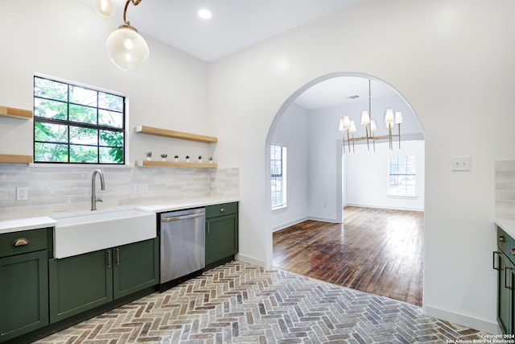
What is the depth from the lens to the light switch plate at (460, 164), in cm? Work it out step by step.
Opposite edges: (451, 163), (470, 163)
Physical size parallel to the image plane: about 16.4 cm
Apparent size = 470 - 451 = 19 px
Focal length: about 250 px
Distance = focal length * physical size / apparent size = 250 * 16.4 / 19 = 215.8 cm
